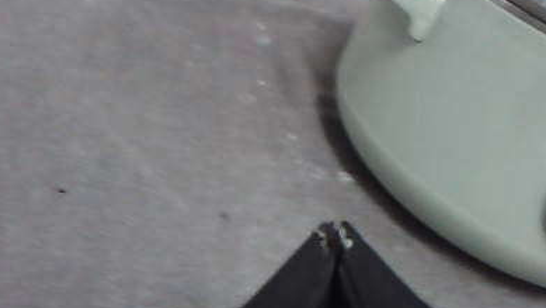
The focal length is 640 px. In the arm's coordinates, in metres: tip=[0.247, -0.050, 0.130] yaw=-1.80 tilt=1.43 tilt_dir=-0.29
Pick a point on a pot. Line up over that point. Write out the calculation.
Pot: at (505, 128)
Going straight down, the gripper lands: below the image
Error right in the image: about 0.097 m
Error up in the image: about 0.153 m
Image right, in the arm's axes = (cos(yaw), sin(yaw)) = (cos(-1.80), sin(-1.80)) = (-0.227, -0.974)
Image up, in the arm's axes = (-sin(yaw), cos(yaw)) = (0.974, -0.227)
Move = error right * image right + error up * image up = 0.097 * (-0.227, -0.974) + 0.153 * (0.974, -0.227) = (0.127, -0.129) m
New position = tip + move = (0.247, -0.050) + (0.127, -0.129) = (0.374, -0.179) m
Length of the move = sqrt(0.127^2 + (-0.129)^2) = 0.181 m
Lined up already (within 0.02 m)? 0.181 >= 0.02, so no
